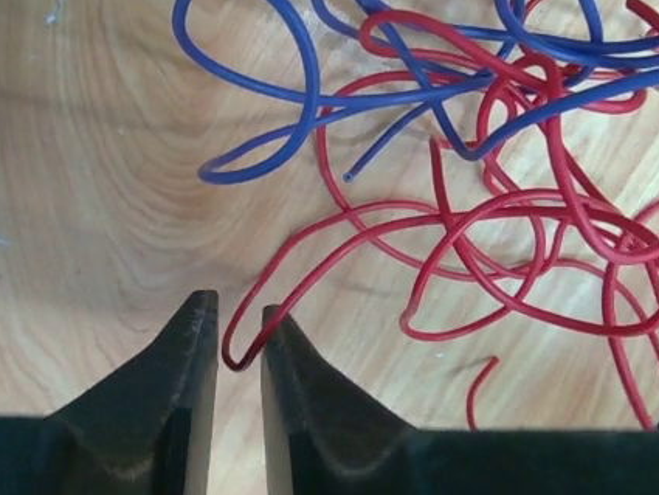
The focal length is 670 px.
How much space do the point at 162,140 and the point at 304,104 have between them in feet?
0.103

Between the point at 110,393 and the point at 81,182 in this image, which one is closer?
the point at 110,393

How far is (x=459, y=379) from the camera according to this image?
19.9cm

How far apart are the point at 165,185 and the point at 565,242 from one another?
101 mm

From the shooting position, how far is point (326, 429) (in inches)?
3.12

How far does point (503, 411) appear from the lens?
0.211 m

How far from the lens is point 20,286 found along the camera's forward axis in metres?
0.153

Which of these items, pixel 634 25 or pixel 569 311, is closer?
pixel 634 25

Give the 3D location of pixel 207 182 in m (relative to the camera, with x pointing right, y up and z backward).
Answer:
(-0.028, 0.015, -0.147)

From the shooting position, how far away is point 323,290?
0.171 metres

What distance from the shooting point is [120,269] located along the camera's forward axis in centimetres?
15.6

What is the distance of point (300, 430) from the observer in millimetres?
76

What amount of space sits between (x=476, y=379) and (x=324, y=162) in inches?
3.30

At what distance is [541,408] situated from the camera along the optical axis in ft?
0.699

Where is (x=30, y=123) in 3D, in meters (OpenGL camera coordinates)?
(-0.062, 0.026, -0.132)

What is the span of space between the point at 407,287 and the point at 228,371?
53mm

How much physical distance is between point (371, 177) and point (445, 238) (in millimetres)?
22

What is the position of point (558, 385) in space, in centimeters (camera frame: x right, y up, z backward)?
(6.7, -4.1, -20.9)

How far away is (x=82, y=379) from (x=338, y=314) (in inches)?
2.77

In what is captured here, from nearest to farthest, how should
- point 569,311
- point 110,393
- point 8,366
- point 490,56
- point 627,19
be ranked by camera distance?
point 110,393 < point 490,56 < point 627,19 < point 8,366 < point 569,311

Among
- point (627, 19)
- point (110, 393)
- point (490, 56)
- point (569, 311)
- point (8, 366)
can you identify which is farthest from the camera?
point (569, 311)

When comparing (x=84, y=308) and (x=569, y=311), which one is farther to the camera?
(x=569, y=311)

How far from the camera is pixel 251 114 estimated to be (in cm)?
14.1
